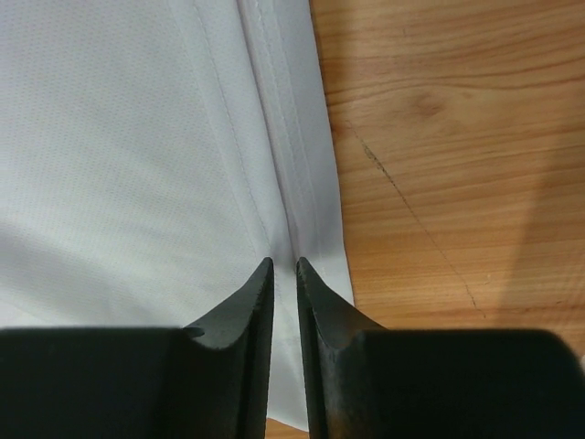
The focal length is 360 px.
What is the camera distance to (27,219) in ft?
0.471

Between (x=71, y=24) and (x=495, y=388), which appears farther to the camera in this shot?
(x=71, y=24)

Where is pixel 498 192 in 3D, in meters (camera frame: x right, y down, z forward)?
(0.081, -0.010, 0.136)

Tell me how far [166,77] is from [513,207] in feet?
0.449

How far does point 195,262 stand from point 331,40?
0.344ft

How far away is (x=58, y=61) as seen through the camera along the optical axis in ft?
0.351

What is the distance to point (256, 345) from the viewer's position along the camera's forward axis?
74 millimetres

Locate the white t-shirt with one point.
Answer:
[138, 137]

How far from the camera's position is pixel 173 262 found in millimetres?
158

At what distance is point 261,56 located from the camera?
106mm

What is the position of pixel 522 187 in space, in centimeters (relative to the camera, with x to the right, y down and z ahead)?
(8.9, -1.2, 13.4)

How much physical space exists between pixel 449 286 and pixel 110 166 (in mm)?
156

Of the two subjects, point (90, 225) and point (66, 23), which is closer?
point (66, 23)

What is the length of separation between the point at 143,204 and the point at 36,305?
94mm

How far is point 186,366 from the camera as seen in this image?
0.123 feet

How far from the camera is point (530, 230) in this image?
147mm

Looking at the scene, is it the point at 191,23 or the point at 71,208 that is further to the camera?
the point at 71,208

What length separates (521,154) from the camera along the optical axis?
12.6cm
